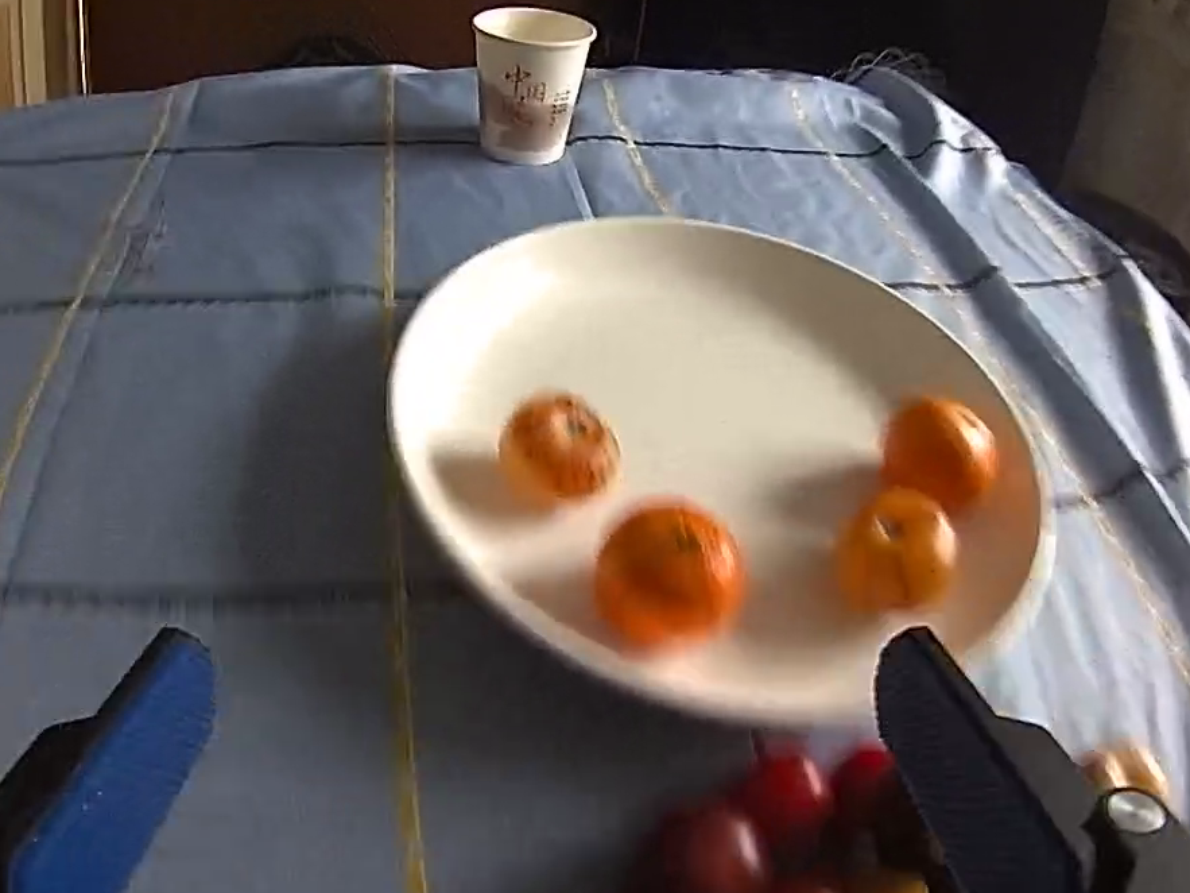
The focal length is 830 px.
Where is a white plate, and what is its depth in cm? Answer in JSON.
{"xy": [745, 370], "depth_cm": 36.1}
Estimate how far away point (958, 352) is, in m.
0.342
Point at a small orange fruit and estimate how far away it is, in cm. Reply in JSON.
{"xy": [941, 449], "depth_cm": 27.7}
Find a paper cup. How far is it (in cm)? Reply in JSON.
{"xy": [528, 53], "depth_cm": 43.5}
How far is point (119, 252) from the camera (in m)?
0.385
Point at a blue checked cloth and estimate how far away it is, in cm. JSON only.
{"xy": [57, 394], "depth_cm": 30.9}
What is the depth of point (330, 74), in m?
0.555
